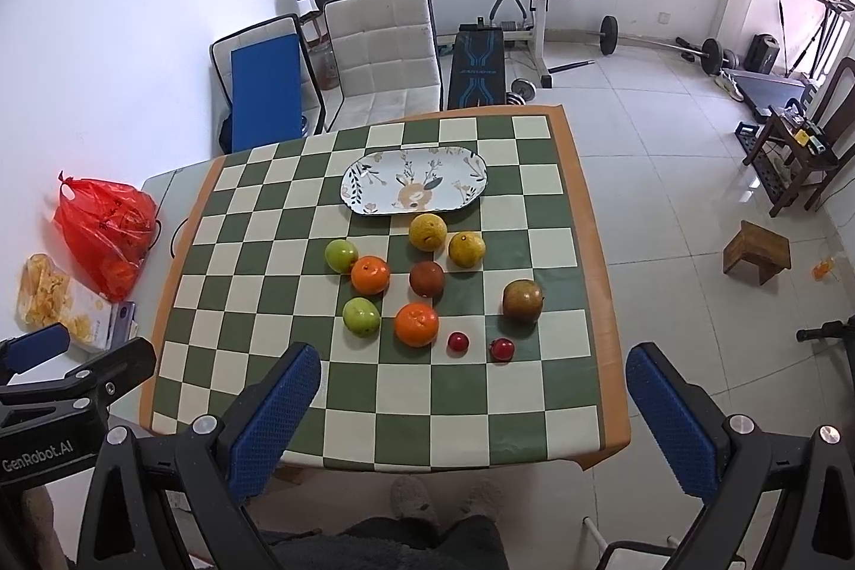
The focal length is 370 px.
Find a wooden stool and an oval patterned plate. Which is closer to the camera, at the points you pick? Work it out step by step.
Wooden stool: at (755, 245), depth ~ 115.8 cm
Oval patterned plate: at (417, 177), depth ~ 68.7 cm
Compare the depths: 68.7 < 115.8
Closer to the camera: oval patterned plate
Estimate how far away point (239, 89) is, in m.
1.10
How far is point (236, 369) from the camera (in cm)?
50.3
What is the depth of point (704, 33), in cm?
217.1
